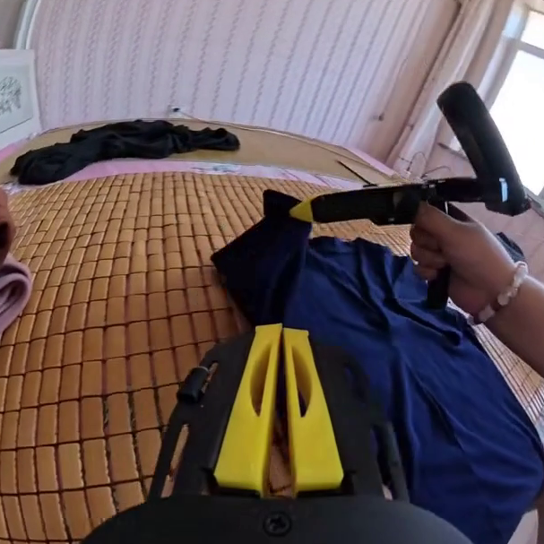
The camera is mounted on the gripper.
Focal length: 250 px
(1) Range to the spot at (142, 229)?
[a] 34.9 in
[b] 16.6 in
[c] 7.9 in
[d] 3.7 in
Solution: b
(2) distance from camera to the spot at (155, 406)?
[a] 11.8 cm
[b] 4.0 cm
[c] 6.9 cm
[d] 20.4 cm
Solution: d
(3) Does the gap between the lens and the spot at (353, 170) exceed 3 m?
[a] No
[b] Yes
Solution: a
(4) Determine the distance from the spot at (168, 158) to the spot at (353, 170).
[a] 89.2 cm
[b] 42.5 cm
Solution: a
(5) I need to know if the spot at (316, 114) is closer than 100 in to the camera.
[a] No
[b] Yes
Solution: b
